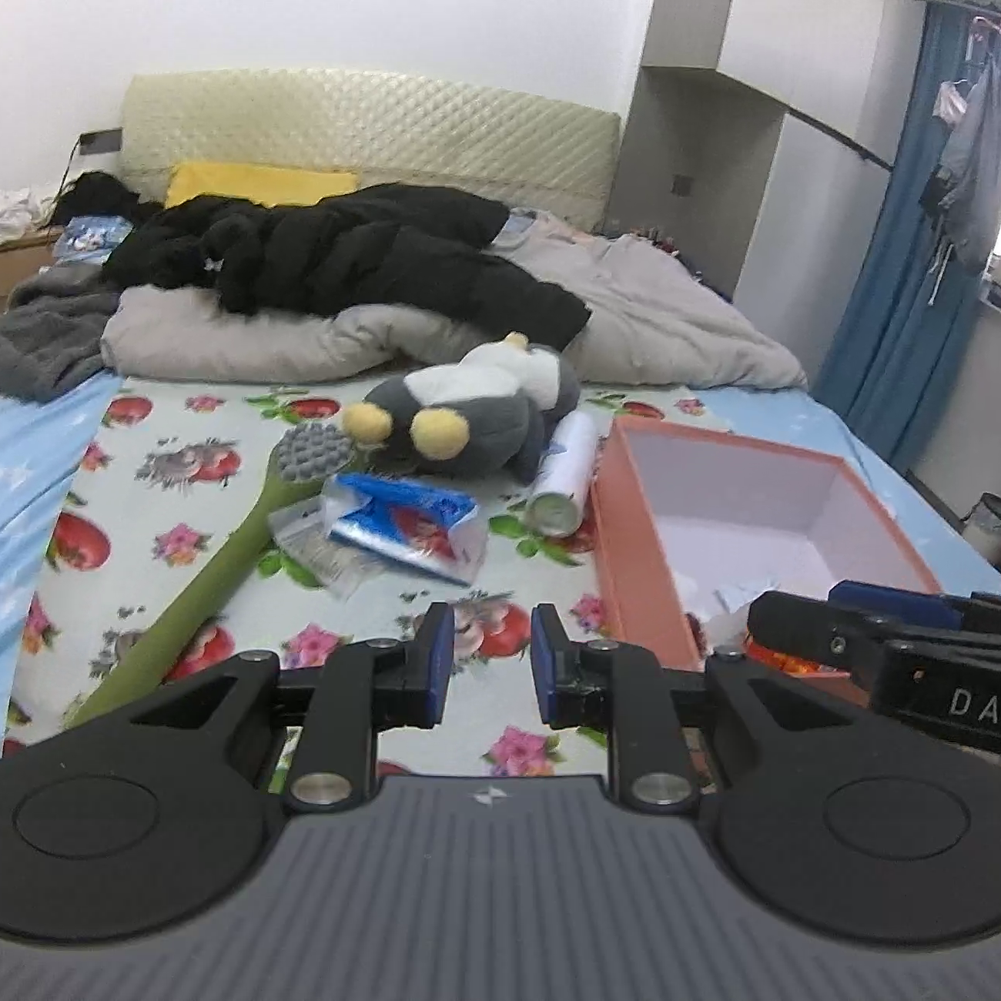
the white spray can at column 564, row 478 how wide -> 5.5 centimetres
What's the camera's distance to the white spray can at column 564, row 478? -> 60.1 centimetres
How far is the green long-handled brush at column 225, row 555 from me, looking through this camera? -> 46.0 centimetres
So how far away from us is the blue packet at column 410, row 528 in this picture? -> 53.5 centimetres
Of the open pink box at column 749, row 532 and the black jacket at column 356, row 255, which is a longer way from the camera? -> the black jacket
